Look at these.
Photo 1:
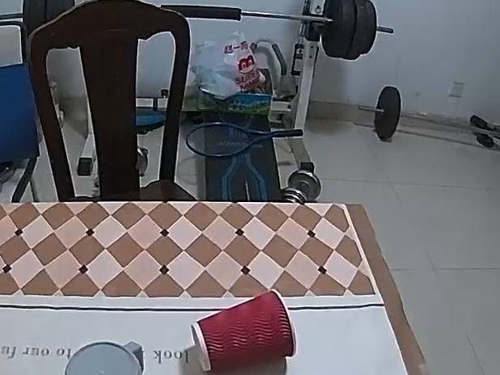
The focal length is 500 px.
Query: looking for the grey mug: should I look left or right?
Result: left
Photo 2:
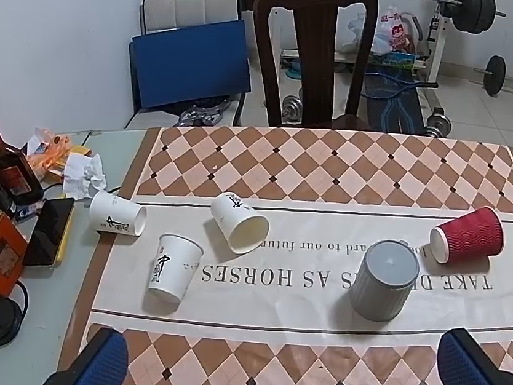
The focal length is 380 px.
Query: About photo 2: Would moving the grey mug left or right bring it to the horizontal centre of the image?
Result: left
